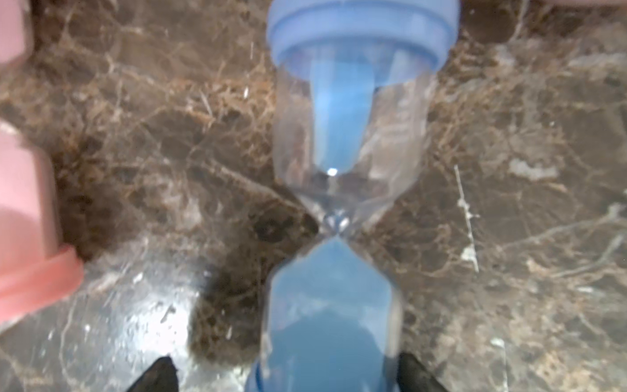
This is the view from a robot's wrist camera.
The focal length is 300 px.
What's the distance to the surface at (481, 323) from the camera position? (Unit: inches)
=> 4.3
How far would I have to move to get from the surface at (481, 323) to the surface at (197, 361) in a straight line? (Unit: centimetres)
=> 10.1
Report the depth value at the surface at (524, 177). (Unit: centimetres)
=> 10.6
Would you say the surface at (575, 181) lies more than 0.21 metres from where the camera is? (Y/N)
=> N
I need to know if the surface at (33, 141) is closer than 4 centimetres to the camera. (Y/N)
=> N
